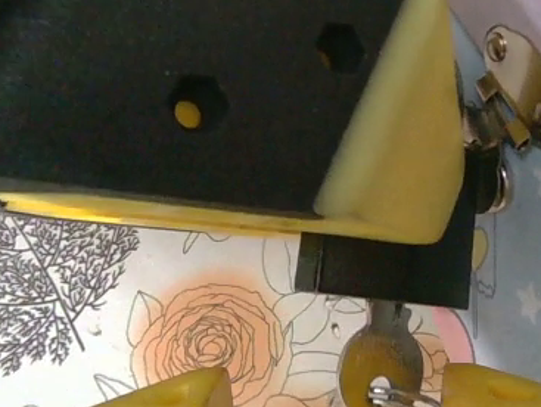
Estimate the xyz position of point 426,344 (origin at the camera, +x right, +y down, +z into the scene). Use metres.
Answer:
(0.043, 0.038, 0.156)

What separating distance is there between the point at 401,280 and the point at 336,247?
0.013 metres

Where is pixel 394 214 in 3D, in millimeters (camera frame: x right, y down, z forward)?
(15, 1, 71)

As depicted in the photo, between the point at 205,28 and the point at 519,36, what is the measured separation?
5.6 cm

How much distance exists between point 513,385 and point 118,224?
0.133 meters

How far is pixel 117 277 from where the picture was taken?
17.4 cm

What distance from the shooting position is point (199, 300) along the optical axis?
169 millimetres

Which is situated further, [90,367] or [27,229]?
[27,229]

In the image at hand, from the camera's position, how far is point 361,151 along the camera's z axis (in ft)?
0.202

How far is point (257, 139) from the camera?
5.7 centimetres

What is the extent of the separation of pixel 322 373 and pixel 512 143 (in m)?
0.087

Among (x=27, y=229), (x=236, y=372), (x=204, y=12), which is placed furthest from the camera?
(x=27, y=229)

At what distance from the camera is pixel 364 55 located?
0.063 metres

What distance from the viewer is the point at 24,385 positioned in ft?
0.525

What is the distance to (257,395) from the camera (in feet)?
0.503

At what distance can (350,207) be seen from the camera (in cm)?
6.1

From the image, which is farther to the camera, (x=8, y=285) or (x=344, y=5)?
(x=8, y=285)

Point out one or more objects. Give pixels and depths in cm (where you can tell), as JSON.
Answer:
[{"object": "brass key", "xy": [376, 366]}, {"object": "black padlock", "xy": [384, 266], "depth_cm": 8.9}]
